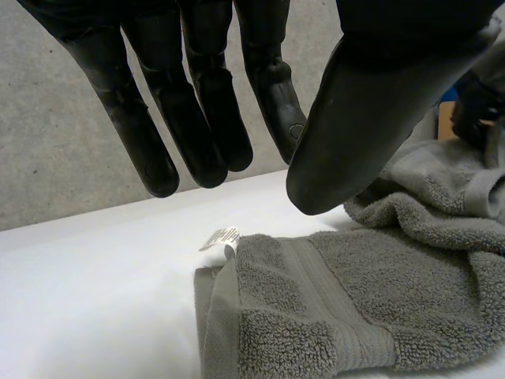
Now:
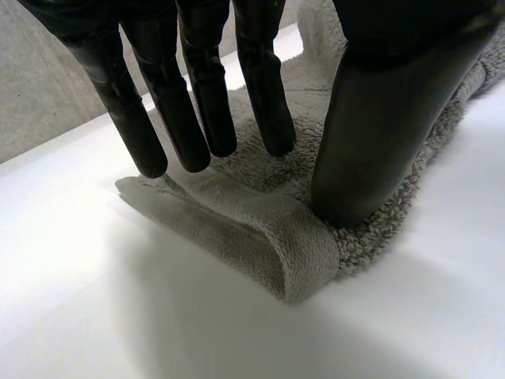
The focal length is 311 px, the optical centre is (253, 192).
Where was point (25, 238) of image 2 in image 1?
[107, 308]
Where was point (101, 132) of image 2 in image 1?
[165, 217]
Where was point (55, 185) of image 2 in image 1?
[128, 263]
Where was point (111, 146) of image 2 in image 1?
[176, 238]
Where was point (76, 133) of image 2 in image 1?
[141, 209]
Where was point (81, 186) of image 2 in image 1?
[152, 273]
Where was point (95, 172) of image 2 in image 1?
[163, 262]
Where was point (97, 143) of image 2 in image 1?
[163, 229]
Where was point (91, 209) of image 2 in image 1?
[162, 300]
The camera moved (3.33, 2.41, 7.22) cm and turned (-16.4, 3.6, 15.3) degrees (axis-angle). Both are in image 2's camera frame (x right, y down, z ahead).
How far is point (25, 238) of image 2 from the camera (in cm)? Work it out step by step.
Same point in image 1: (107, 308)
Lens distortion: small
Corrected for the turn = (107, 308) rotated by (16.4, -3.6, -15.3) degrees = (118, 251)
Disparity in x = 118 - 25 = 93 px
Pixels from centre = 118 - 253 = -135 px
Depth = (focal length * move right - pixels from centre * move ahead) / disparity = (311 * 3.33 - (-135) * 7.22) / 93 = (1035.63 - (-974.7)) / 93 = 2010.33 / 93 = 21.6 cm
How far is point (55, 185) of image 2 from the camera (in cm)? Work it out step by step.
Same point in image 1: (128, 263)
Lens distortion: small
Corrected for the turn = (128, 263) rotated by (16.4, -3.6, -15.3) degrees = (122, 207)
Disparity in x = 122 - 55 = 67 px
Pixels from centre = 122 - 253 = -131 px
Depth = (focal length * move right - pixels from centre * move ahead) / disparity = (311 * 3.33 - (-131) * 7.22) / 67 = (1035.63 - (-945.82)) / 67 = 1981.45 / 67 = 29.6 cm
